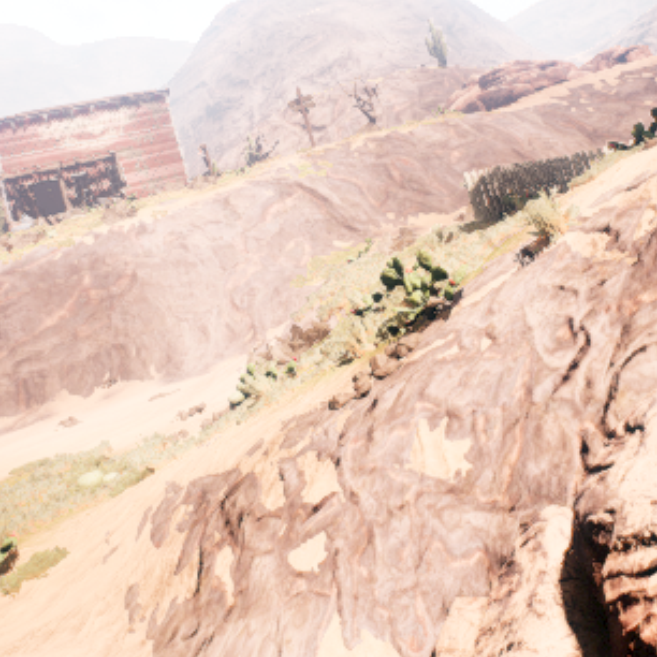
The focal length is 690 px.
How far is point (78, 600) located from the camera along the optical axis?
6.27 meters

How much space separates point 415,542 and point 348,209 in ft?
69.4

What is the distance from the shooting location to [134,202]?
1192 inches

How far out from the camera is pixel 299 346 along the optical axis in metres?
10.0

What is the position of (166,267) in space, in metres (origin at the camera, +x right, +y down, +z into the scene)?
(-5.41, -2.20, 22.77)

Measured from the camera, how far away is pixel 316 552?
172 inches

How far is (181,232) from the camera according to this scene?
23.8 metres

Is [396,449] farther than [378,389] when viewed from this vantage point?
No

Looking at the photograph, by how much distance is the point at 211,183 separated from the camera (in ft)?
90.7

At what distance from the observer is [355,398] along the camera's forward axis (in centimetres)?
541

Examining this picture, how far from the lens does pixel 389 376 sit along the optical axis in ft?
17.7

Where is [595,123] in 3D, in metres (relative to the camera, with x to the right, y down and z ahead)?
(12.61, -9.83, 31.42)

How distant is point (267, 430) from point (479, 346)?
7.81 feet

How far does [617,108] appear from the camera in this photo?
105 feet

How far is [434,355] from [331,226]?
19.2 metres

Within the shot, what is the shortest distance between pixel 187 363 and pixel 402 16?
62403 millimetres

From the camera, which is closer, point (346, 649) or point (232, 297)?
point (346, 649)

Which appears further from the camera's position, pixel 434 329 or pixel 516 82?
pixel 516 82

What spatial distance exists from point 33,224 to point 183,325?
1832 centimetres

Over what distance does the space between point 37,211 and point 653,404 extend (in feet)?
130

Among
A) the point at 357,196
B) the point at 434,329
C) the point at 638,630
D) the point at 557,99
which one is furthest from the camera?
the point at 557,99

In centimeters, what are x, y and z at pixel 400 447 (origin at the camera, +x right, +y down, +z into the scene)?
(44, 69, 444)

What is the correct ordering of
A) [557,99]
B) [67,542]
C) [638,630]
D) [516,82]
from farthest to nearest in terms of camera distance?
1. [516,82]
2. [557,99]
3. [67,542]
4. [638,630]
